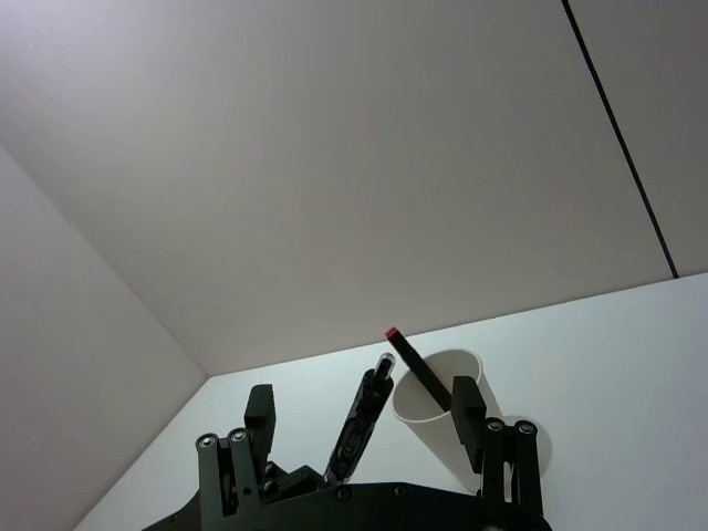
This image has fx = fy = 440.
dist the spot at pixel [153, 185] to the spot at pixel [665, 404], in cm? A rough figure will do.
Around 76 centimetres.

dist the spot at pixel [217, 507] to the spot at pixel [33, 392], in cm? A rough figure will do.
Around 85 centimetres.

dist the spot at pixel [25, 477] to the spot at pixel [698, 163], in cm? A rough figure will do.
Around 106 centimetres.

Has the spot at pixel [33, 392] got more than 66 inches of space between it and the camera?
nope

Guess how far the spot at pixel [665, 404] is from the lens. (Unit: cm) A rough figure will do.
The camera is 37 centimetres from the spot at pixel [665, 404].

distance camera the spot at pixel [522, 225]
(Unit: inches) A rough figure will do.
Its depth is about 20 inches.

